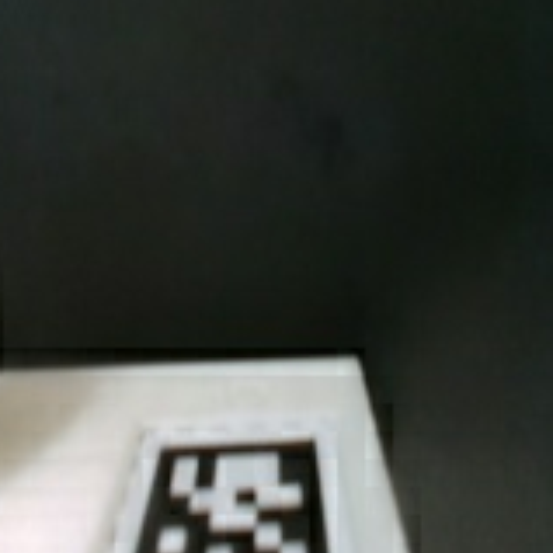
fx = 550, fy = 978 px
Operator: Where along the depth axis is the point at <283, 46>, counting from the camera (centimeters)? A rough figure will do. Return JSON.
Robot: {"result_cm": 9}
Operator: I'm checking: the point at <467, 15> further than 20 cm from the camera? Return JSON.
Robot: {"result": false}
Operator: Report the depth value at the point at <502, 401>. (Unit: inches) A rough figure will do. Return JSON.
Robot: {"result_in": 4}
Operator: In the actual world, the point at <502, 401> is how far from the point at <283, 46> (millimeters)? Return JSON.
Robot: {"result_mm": 53}
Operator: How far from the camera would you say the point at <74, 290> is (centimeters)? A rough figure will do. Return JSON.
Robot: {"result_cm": 10}
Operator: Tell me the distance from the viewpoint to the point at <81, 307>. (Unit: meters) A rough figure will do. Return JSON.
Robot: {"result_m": 0.10}
